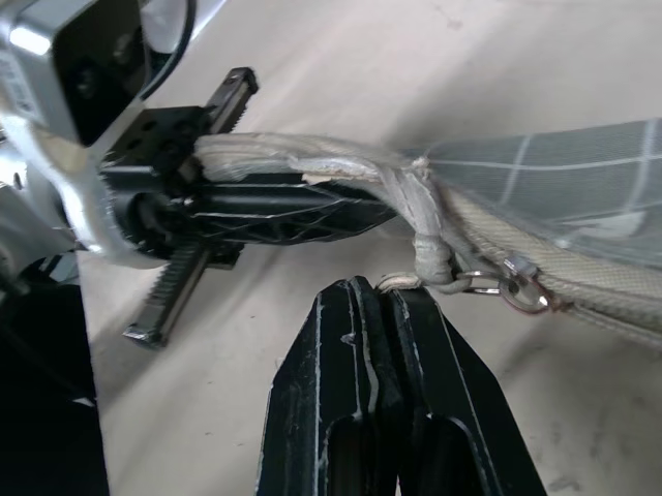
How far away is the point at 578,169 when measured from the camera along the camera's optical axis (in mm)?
144

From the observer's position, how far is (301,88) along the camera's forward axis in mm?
303

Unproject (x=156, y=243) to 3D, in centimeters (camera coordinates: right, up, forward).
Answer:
(-6.2, 0.1, 15.0)

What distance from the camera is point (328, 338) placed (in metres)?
0.068

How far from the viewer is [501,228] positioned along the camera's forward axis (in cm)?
8.6

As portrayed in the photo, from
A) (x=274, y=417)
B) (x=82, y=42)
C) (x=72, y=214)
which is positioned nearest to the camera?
(x=274, y=417)

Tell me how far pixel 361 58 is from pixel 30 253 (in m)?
0.228

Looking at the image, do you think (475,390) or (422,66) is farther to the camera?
(422,66)

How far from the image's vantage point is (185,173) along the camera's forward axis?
0.449 ft

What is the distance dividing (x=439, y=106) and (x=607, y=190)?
104 millimetres

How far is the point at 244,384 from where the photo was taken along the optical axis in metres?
0.201

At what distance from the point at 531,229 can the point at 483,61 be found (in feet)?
0.518

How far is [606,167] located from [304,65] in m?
0.239

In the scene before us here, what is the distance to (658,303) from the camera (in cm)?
7.3

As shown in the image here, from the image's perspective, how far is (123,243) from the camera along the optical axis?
14.9 cm

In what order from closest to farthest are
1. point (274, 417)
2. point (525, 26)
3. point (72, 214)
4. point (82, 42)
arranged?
point (274, 417) < point (82, 42) < point (72, 214) < point (525, 26)

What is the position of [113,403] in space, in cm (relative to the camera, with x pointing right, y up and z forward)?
(-13.5, -9.9, 25.6)

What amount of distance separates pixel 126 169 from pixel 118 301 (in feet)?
0.710

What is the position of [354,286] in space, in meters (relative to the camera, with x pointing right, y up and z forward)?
(0.006, -0.008, 0.084)

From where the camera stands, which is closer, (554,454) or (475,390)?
(475,390)

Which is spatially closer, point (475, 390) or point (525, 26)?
point (475, 390)

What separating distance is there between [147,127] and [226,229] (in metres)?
0.047

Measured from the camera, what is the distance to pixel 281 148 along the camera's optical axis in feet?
0.403
